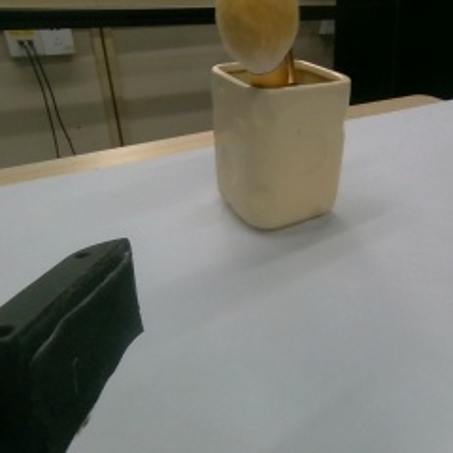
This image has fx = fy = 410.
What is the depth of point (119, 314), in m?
0.08
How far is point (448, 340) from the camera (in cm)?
23.0
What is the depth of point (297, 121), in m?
0.27
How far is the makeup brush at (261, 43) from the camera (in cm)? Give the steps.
Real size ≈ 3.8 cm
Endpoints: (223, 43), (293, 43)
Size in the image = 293 − 223 = 70 px
Depth = focal length × real size ÷ size in the image = 410 × 3.8 ÷ 70 = 22.3 cm
